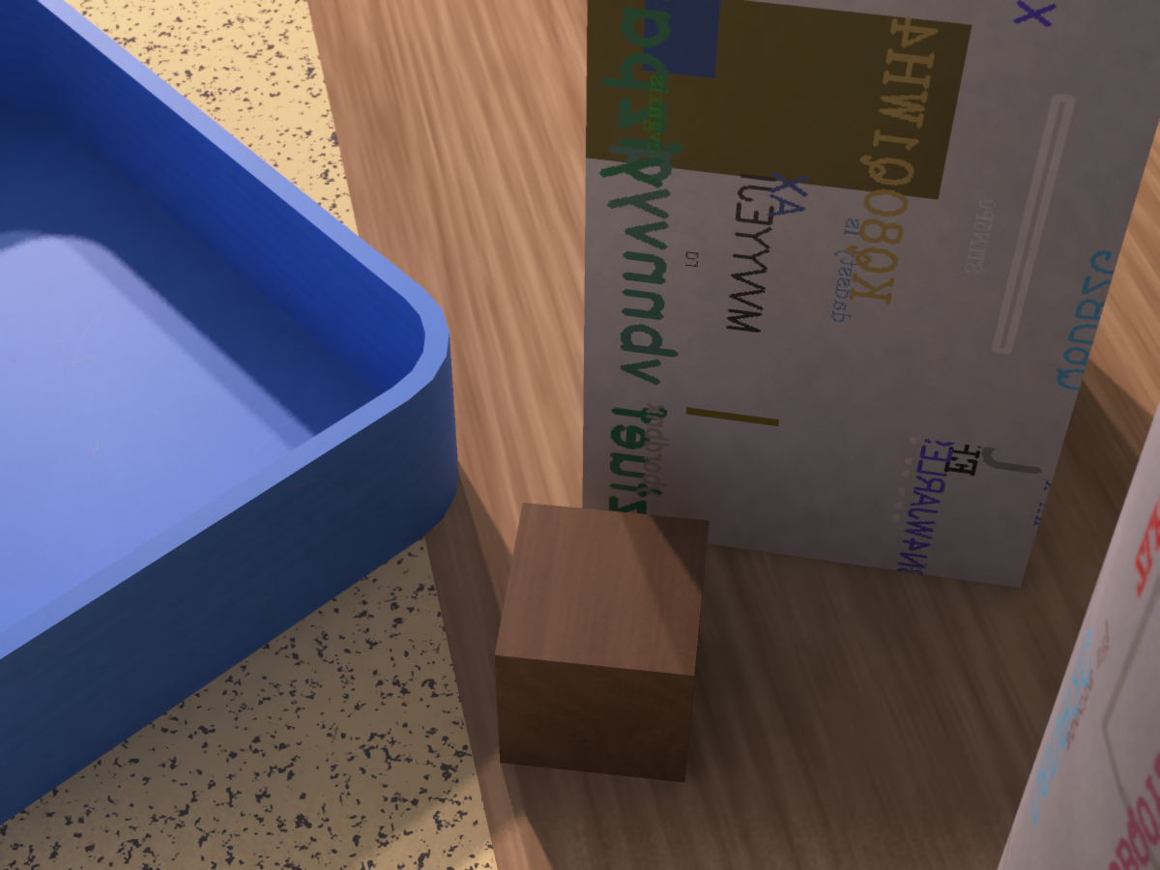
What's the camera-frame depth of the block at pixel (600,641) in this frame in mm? 268 millimeters
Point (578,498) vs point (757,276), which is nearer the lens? Point (757,276)
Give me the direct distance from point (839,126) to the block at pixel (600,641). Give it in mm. 80 millimeters
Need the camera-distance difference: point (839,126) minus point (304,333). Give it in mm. -99 millimeters
